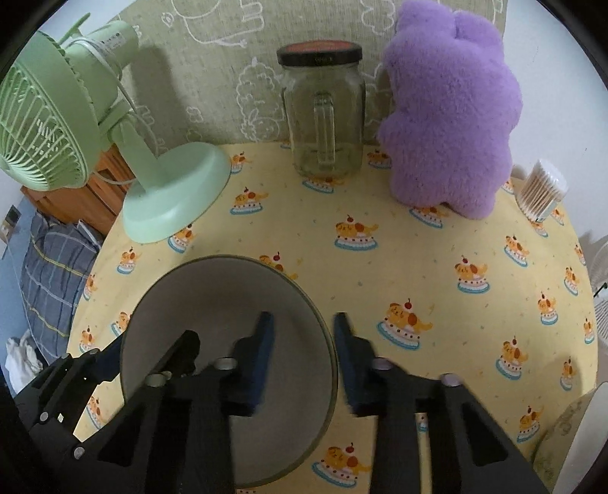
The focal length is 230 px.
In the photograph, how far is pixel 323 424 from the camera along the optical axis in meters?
0.080

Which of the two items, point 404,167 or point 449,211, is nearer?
point 404,167

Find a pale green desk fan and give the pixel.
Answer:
[76,125]

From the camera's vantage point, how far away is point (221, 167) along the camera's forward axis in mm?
258

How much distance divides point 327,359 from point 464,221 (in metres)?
0.203

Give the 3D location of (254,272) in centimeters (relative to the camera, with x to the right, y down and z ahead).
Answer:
(-2.6, 0.6, 12.5)

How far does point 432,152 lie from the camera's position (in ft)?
0.509

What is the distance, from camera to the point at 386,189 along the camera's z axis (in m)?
0.225

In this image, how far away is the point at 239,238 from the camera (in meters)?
0.216

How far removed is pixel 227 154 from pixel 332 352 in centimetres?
28.9

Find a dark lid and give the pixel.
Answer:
(320, 58)

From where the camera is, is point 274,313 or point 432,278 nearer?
point 274,313

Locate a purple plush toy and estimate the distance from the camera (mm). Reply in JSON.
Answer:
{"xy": [452, 122], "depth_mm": 131}

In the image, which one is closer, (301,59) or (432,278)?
(301,59)

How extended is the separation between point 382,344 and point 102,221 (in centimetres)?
85.1

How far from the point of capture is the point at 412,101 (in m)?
0.145

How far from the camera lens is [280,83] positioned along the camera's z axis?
0.719 ft

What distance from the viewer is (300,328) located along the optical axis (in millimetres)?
115

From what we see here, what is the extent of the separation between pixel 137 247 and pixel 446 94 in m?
0.346

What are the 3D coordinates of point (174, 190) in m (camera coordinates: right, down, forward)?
(-0.151, -0.083, 0.239)
